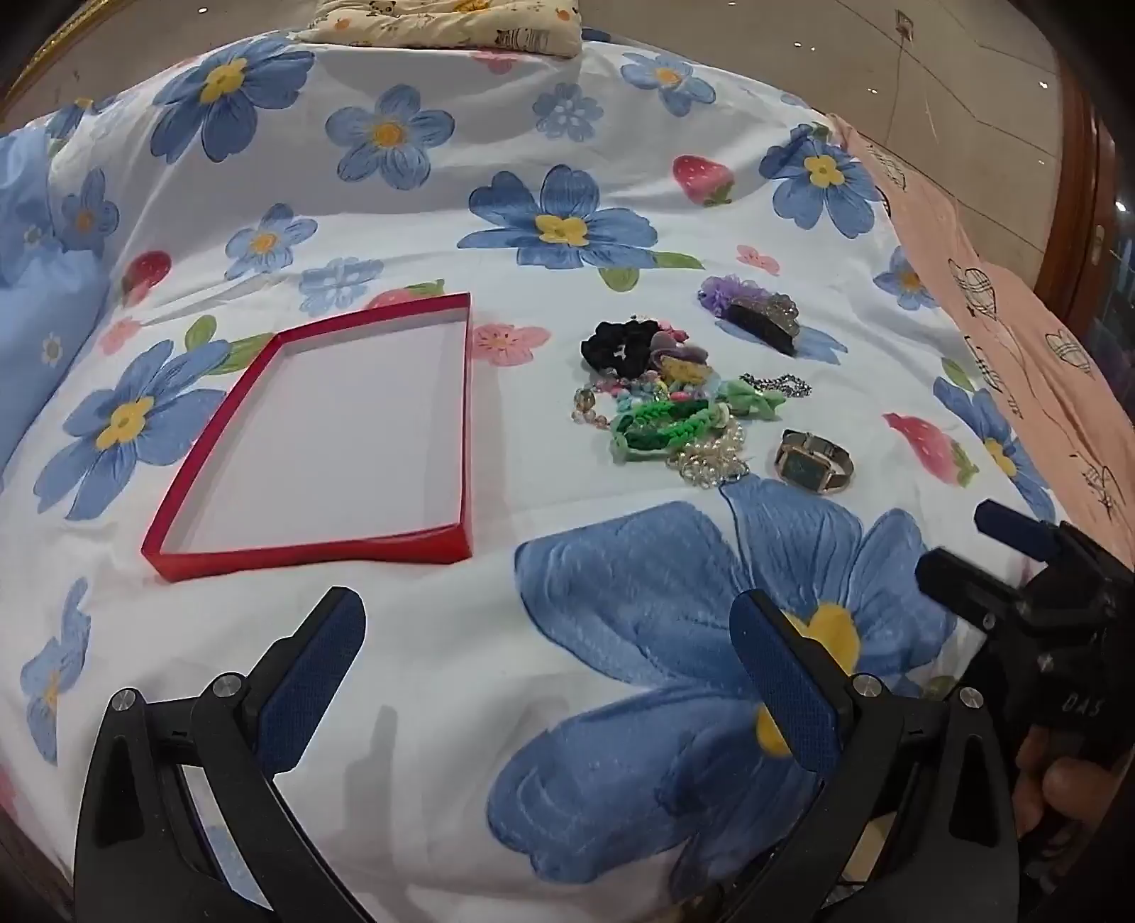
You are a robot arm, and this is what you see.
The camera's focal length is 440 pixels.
How much is the width of the black scrunchie? I need it in centimeters.

~5.5 cm

